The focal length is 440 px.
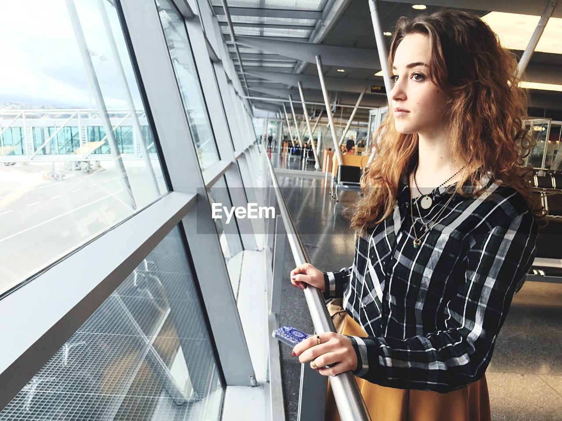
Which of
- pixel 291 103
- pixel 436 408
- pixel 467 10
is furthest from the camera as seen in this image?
pixel 291 103

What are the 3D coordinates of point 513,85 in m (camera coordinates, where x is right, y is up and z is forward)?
(0.63, 0.34, 1.18)

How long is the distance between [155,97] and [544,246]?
3.94 metres

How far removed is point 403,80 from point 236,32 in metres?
13.1

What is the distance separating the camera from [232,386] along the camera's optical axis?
9.02 feet

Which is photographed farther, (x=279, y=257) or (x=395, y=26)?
(x=279, y=257)

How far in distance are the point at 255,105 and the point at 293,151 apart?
10948 mm

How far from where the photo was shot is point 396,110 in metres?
1.18

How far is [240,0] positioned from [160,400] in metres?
9.84

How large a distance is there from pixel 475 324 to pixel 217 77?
8650mm

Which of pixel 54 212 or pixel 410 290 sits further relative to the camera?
pixel 54 212

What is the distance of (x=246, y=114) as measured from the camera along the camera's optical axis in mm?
24625

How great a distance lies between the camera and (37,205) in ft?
4.11

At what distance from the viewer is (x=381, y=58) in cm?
628

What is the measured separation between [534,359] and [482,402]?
2652 millimetres

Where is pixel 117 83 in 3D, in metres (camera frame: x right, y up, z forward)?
(-0.85, 0.66, 2.28)

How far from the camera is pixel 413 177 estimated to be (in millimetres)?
1298

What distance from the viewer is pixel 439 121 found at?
3.83 feet

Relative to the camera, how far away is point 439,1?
7.69m

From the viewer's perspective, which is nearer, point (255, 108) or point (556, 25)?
point (556, 25)

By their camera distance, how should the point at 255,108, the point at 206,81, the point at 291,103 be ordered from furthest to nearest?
the point at 255,108 > the point at 291,103 > the point at 206,81

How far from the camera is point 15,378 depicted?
69 cm

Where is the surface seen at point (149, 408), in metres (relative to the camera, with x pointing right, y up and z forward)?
(-0.45, -0.69, 1.52)
